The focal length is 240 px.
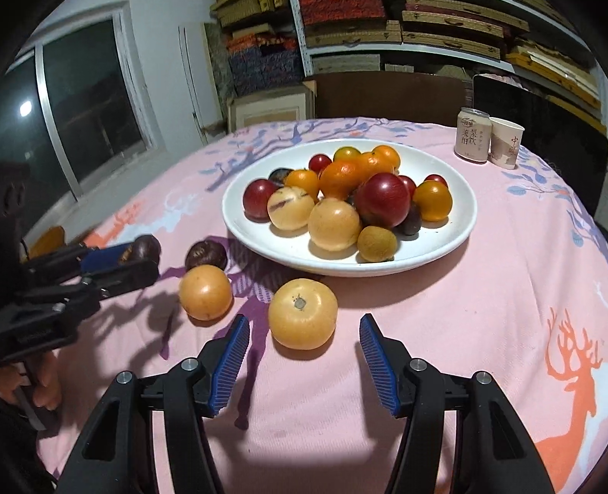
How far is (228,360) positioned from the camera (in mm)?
83

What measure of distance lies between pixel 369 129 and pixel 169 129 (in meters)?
1.274

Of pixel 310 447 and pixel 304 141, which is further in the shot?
pixel 304 141

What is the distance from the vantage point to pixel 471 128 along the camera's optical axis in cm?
27.8

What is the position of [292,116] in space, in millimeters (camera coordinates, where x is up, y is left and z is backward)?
(772, 67, -1240)

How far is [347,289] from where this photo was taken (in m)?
0.167

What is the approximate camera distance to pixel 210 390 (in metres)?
0.065

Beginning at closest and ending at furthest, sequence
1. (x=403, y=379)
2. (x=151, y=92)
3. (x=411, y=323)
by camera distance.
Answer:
(x=403, y=379) → (x=411, y=323) → (x=151, y=92)

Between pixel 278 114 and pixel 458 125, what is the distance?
121.0 cm

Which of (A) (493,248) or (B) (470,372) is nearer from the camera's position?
(B) (470,372)

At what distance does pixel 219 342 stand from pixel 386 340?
72mm

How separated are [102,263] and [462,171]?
0.442 meters

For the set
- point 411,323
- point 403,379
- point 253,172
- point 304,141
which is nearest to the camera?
point 403,379

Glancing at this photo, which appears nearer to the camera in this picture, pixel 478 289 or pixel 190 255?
pixel 478 289

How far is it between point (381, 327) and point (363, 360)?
0.081 feet

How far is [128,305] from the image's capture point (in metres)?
0.187

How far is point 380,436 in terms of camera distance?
0.086m

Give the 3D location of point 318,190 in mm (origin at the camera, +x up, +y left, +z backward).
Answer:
(57, -15, -232)

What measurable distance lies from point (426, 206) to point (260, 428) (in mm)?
207

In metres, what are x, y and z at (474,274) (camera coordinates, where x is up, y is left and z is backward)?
(-0.020, -0.134, -0.150)

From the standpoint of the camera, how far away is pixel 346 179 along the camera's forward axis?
209mm

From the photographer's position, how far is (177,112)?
3.749 feet

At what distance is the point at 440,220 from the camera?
0.195 metres
